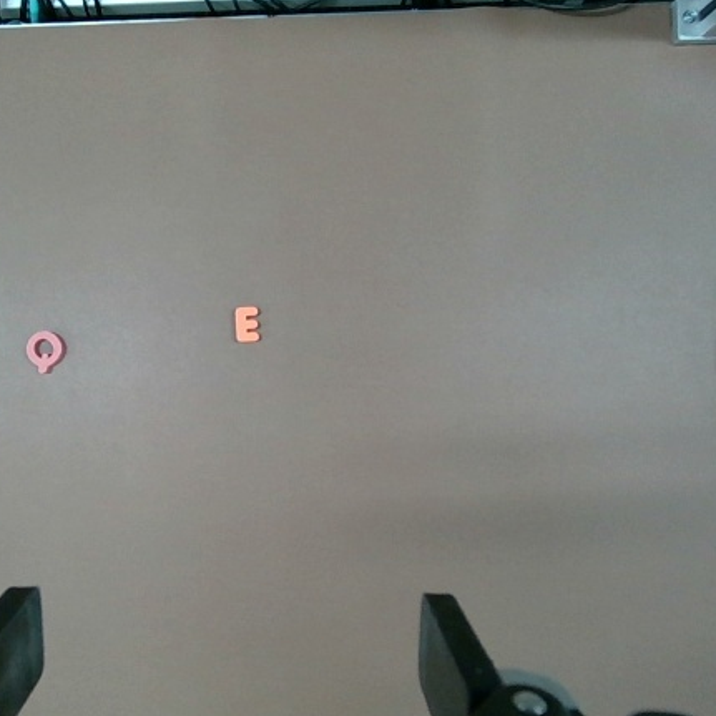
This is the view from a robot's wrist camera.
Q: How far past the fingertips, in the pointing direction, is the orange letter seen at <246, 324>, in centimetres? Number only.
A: 44
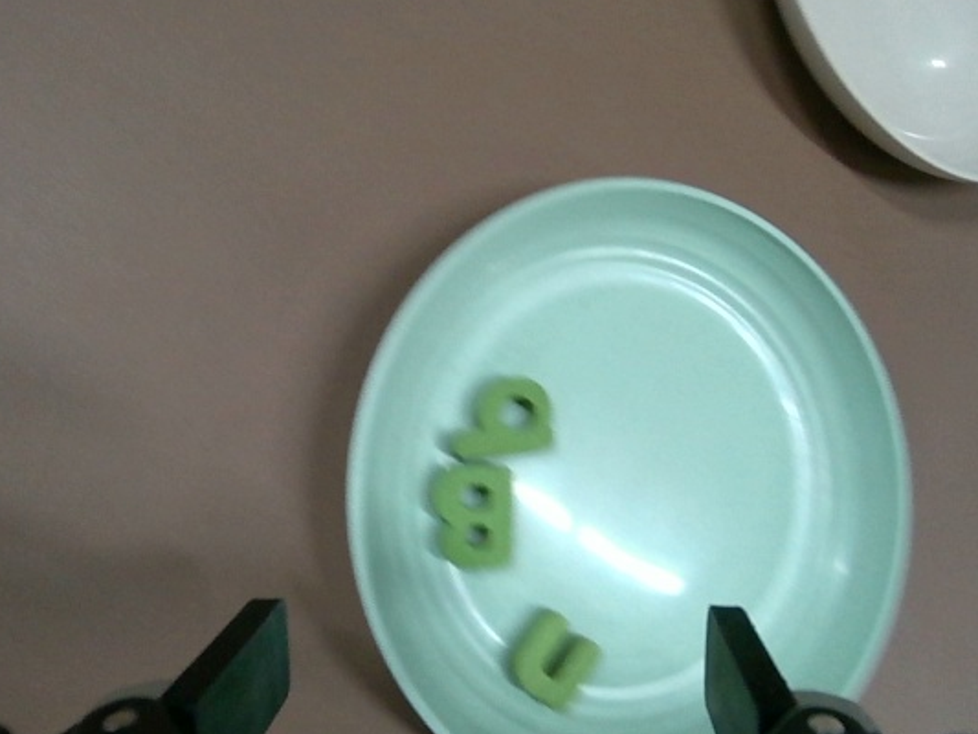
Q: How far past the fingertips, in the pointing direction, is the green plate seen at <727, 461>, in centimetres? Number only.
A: 10
